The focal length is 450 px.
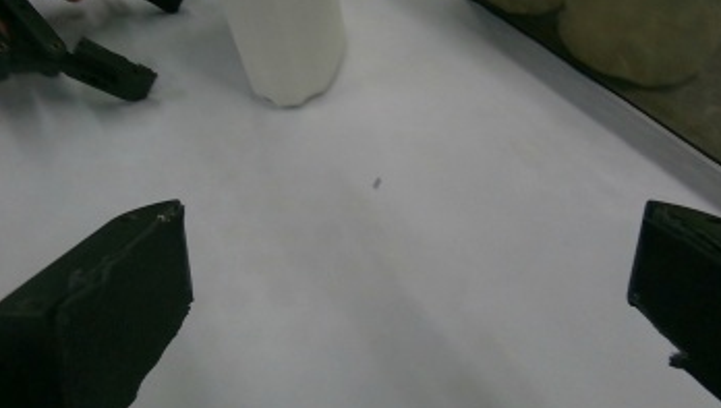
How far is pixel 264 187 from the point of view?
0.219m

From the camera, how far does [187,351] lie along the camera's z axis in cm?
18.0

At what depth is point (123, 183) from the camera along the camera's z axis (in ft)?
0.749

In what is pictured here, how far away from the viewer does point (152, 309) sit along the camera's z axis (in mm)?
73

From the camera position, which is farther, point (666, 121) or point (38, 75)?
point (38, 75)

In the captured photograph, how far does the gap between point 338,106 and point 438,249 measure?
98 millimetres

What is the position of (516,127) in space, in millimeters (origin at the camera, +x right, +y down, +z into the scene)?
(78, -38, 223)

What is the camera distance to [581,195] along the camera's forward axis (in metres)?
0.199

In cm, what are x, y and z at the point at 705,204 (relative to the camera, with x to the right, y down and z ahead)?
(15.0, 0.0, 19.1)

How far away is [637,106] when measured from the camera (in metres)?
0.218

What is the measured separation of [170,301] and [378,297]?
11.6 centimetres

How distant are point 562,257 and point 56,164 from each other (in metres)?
0.254

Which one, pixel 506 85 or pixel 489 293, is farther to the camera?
pixel 506 85

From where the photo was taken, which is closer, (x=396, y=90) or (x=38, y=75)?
(x=396, y=90)

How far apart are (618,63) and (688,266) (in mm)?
179

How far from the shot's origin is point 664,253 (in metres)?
0.075

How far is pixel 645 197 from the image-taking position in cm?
19.6
